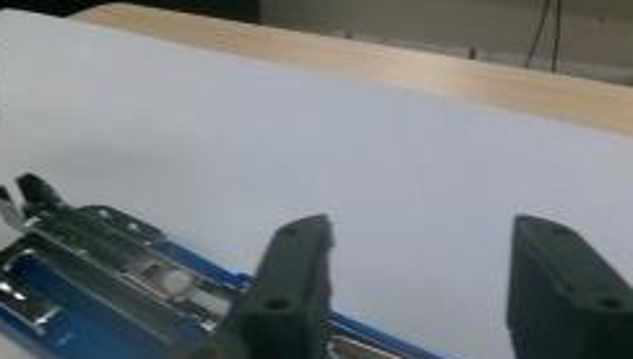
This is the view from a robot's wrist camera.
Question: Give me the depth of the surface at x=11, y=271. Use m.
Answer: 0.202

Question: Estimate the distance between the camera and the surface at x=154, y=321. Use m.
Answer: 0.166

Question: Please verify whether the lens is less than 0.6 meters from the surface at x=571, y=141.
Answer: yes

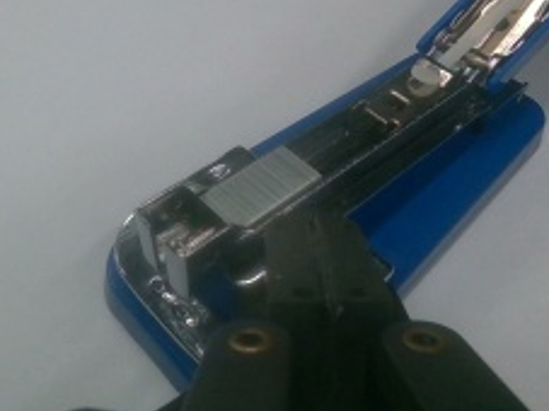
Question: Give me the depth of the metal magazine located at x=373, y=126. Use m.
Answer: 0.125

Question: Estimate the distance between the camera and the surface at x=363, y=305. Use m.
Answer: 0.074

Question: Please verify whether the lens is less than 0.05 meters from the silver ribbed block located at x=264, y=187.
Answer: no

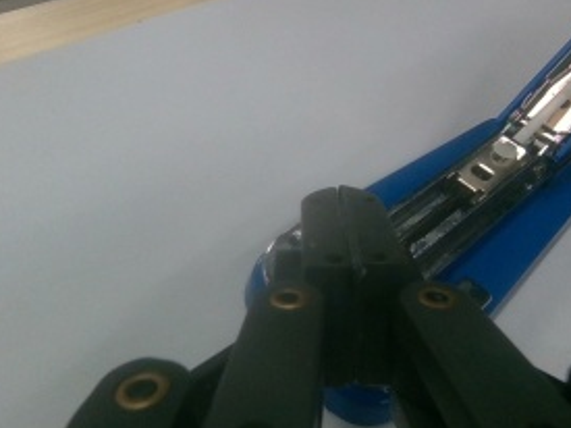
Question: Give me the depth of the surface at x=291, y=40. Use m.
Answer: 0.237

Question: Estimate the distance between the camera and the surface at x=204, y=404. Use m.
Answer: 0.063

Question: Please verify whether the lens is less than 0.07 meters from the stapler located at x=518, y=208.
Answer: no

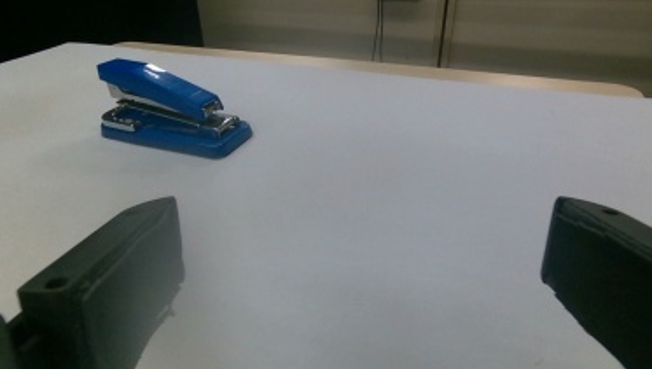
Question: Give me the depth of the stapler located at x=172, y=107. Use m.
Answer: 0.297

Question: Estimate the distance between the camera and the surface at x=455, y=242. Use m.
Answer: 0.204

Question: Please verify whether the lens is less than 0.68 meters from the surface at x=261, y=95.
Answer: yes

